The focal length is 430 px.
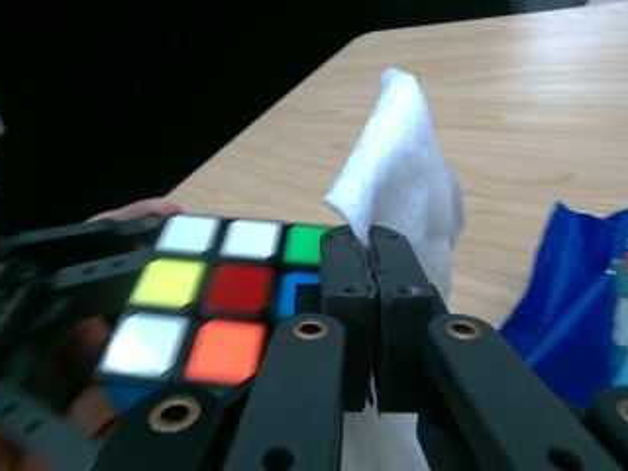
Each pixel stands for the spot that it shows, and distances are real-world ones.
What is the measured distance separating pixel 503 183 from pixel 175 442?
27.5 cm

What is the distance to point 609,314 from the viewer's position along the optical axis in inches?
5.97

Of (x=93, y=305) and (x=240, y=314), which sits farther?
(x=93, y=305)

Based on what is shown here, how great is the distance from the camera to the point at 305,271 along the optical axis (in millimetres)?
117

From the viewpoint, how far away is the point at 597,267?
0.163m

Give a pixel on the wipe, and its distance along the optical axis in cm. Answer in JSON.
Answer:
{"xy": [395, 156], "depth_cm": 11.7}

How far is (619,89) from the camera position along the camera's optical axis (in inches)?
11.72

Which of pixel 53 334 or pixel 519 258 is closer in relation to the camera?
pixel 53 334

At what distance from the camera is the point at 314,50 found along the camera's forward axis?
1267 mm

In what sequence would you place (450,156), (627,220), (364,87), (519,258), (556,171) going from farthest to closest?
(364,87), (450,156), (556,171), (519,258), (627,220)

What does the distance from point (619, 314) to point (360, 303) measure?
0.426 ft

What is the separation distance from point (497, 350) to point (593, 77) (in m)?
0.345

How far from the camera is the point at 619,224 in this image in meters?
0.166

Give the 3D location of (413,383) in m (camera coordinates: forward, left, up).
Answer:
(0.078, -0.018, -0.027)

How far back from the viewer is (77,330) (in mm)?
166

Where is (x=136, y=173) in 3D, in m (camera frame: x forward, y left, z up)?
(0.954, 0.394, 0.137)

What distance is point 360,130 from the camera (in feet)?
1.347

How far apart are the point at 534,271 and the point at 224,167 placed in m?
0.368
